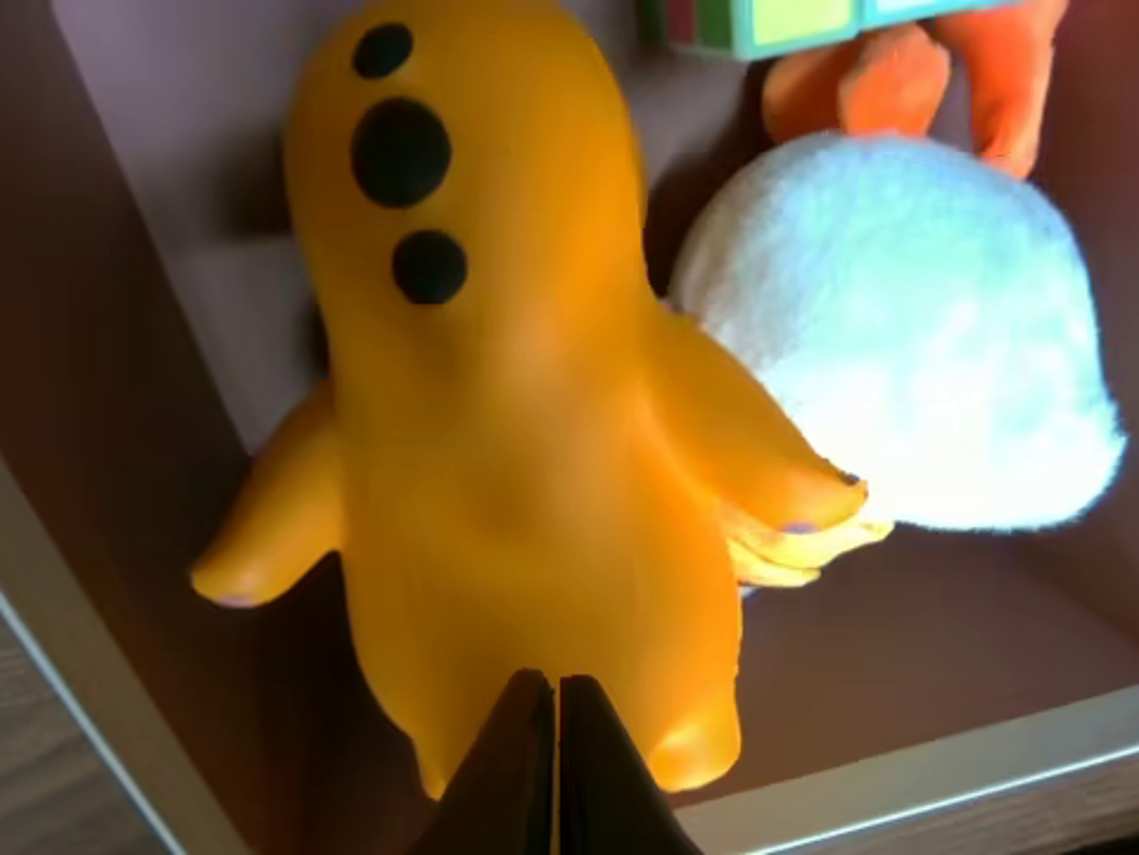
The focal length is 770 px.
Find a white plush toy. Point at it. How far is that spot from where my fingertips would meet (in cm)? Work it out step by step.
Where the fingertips would meet: at (552, 702), depth ≈ 9.5 cm
White plush toy: at (883, 274), depth ≈ 12.2 cm
Ahead = object depth − fingertip depth = 12.2 − 9.5 = 2.7 cm
Right of the fingertips ≈ 5.2 cm
Down from the fingertips ≈ -5.8 cm
Distance = √(ahead² + right² + down²) = √(2.7² + 5.2² + (-5.8)²) = 8.2 cm
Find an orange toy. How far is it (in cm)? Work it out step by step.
Location: (537, 459)
Edges: (333, 364), (835, 469)
Size in pixels = √((835 − 333)² + (469 − 364)²) = 513 px
Physical size ≈ 7.6 cm
Distance from the camera = focal length × physical size ÷ size in pixels = 770 × 7.6 ÷ 513 = 11.4 cm
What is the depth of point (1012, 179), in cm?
12.9
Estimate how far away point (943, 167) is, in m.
0.126
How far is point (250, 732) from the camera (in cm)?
14.4
